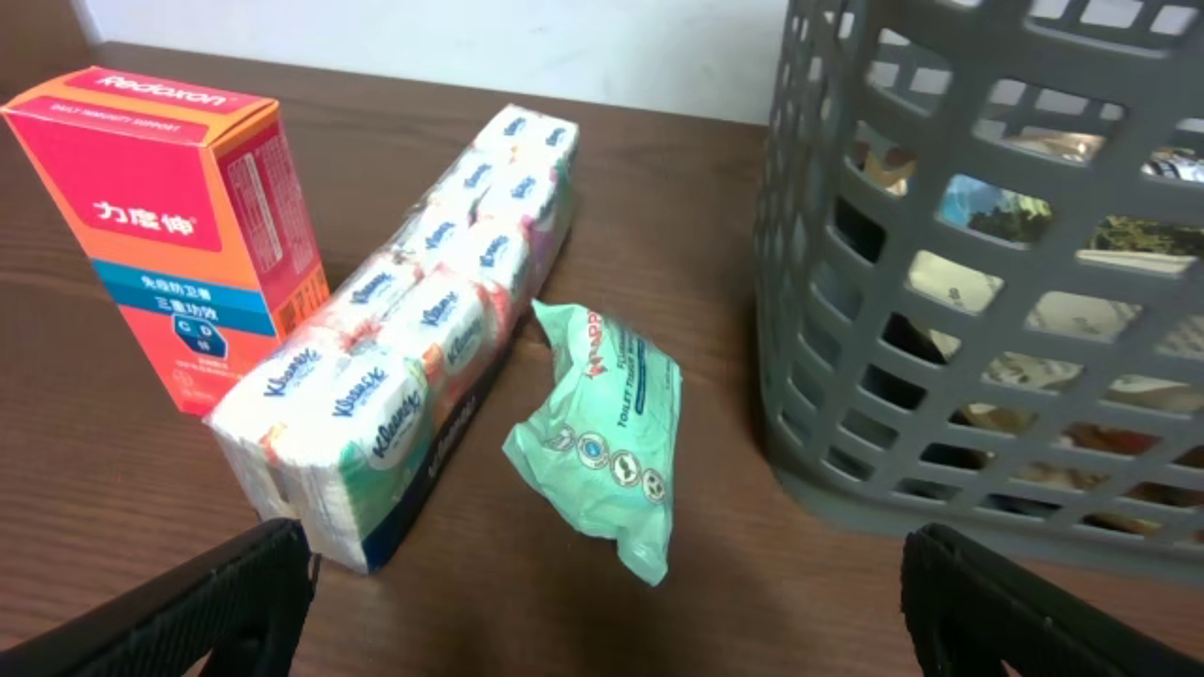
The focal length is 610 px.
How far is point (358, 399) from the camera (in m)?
0.208
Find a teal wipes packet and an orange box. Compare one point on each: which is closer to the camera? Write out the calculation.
Teal wipes packet: at (587, 450), depth ≈ 22.8 cm
Orange box: at (160, 157), depth ≈ 18.6 cm
Depths: 18.6 < 22.8
Closer to the camera: orange box
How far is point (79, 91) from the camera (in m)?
0.195
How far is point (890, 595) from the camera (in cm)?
24.8
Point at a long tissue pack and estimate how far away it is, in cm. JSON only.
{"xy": [335, 424], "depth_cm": 19.9}
